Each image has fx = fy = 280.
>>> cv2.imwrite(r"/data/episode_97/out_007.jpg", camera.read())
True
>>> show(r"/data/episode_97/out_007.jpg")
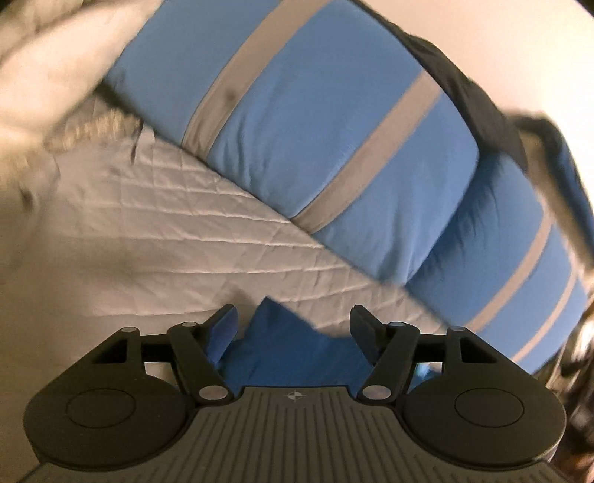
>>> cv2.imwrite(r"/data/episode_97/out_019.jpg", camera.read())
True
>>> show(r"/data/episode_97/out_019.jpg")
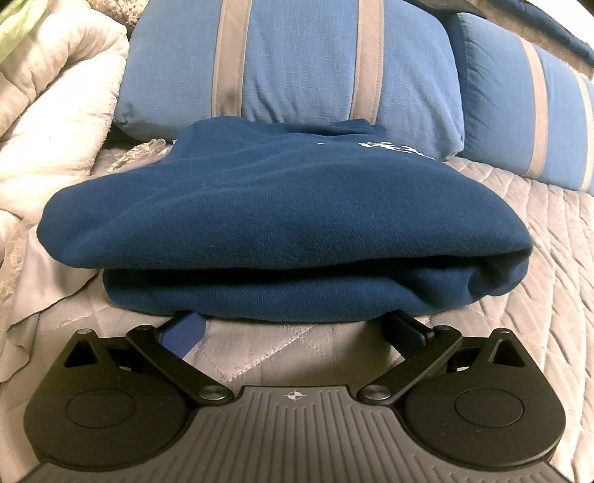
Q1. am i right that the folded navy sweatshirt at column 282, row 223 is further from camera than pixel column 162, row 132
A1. no

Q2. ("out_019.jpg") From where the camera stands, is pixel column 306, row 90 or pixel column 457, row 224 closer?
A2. pixel column 457, row 224

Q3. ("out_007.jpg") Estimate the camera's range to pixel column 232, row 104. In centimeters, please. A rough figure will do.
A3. roughly 29 centimeters

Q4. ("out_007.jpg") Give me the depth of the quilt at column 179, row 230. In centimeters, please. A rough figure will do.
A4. roughly 27 centimeters

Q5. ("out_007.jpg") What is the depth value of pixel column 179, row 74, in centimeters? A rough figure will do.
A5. roughly 27 centimeters

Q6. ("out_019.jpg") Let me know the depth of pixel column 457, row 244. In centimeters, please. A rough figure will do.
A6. roughly 10 centimeters

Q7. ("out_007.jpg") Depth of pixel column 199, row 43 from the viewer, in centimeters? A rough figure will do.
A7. roughly 25 centimeters

